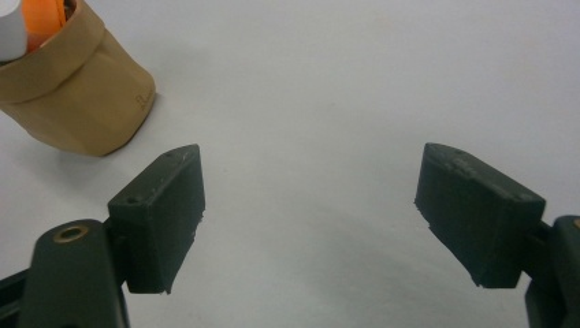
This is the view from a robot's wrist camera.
**Question:** Along the camera's optical axis, how much farther is the surface at (x=209, y=82) than the surface at (x=360, y=310)?
**Answer:** 104 mm

**Question:** distance from camera to the surface at (x=420, y=220)?
**Answer:** 147 mm

**Question:** 30 mm — is the surface at (x=554, y=293) closer than that to the camera?
**Answer:** no

**Question:** Tell me if the surface at (x=499, y=249) is nearer to the camera than 200 mm.
**Answer:** yes

**Question:** Let me know the depth of the surface at (x=471, y=36).
**Answer:** 216 mm

